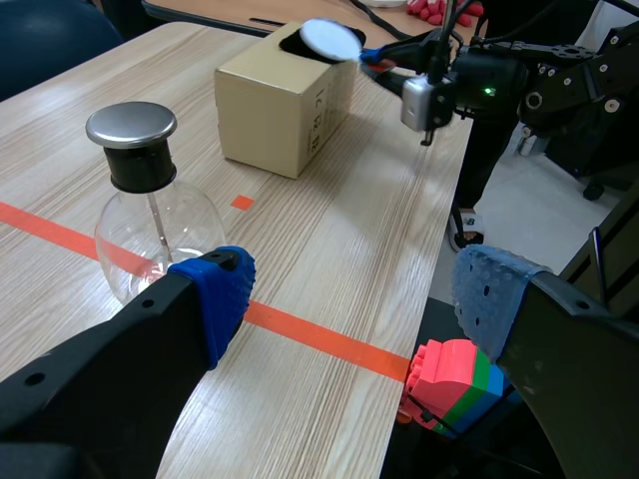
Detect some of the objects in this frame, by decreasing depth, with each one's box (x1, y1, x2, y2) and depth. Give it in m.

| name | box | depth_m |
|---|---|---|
| dark blue chair | [0, 0, 123, 101] | 0.583 |
| beige cardboard box | [215, 23, 356, 178] | 0.386 |
| clear glass dispenser bottle | [86, 102, 226, 304] | 0.256 |

